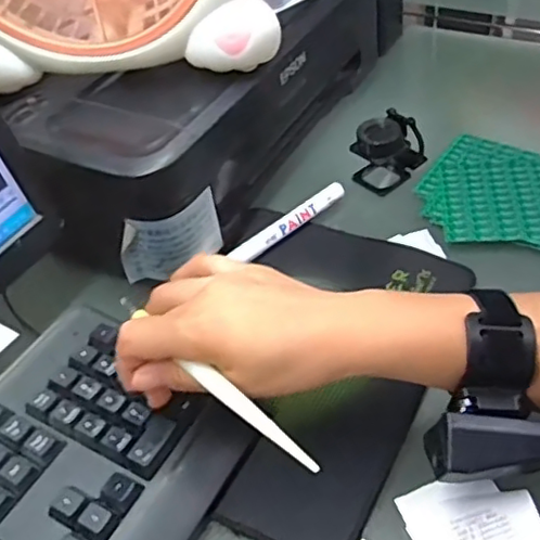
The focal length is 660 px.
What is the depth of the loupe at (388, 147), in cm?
58.9
